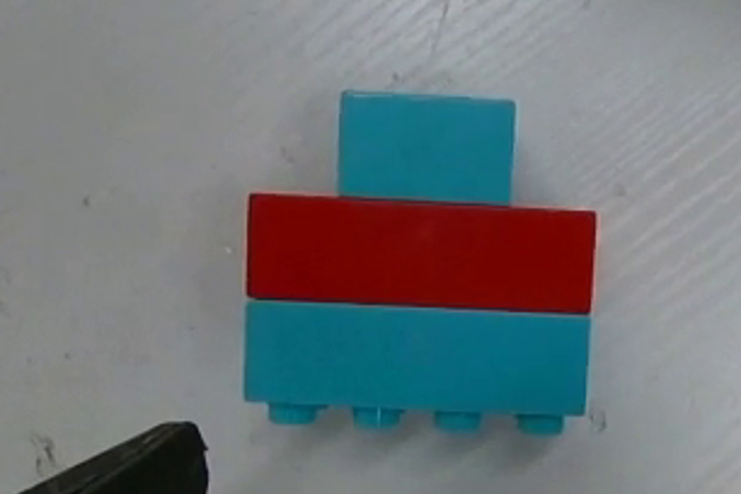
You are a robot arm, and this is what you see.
In the comparison of the red block and the glossy teal brick at (408, 146), the larger is the red block.
Relative to the camera, the glossy teal brick at (408, 146) sits at a depth of 17.2 centimetres.
The real width of the glossy teal brick at (408, 146) is roughly 1.8 centimetres.
